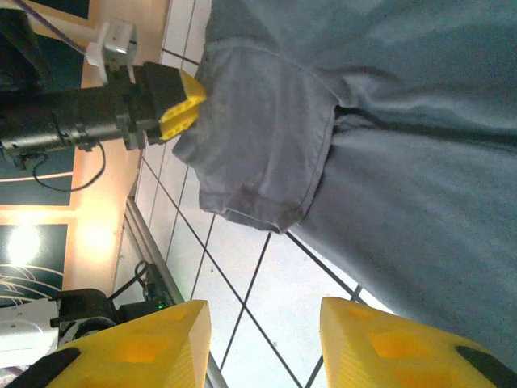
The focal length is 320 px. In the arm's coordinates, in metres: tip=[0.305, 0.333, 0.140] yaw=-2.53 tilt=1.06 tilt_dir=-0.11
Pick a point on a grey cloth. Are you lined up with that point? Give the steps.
Grey cloth: at (405, 204)
Spot straight below the gripper: (454, 280)
Gap right in the image ≈ -0.023 m
Gap up in the image ≈ 0.043 m
Image right, in the arm's axes = (cos(yaw), sin(yaw)) = (cos(-2.53), sin(-2.53)) = (-0.819, -0.574)
Image up, in the arm's axes = (-sin(yaw), cos(yaw)) = (0.574, -0.819)
Move = gap right * image right + gap up * image up = -0.023 * (-0.819, -0.574) + 0.043 * (0.574, -0.819) = (0.044, -0.022) m
Target = tip + move = (0.305, 0.333) + (0.044, -0.022) = (0.349, 0.311) m
Distance to move = sqrt(0.044^2 + (-0.022)^2) = 0.049 m
Lined up (within 0.02 m)? 0.049 >= 0.02, so no
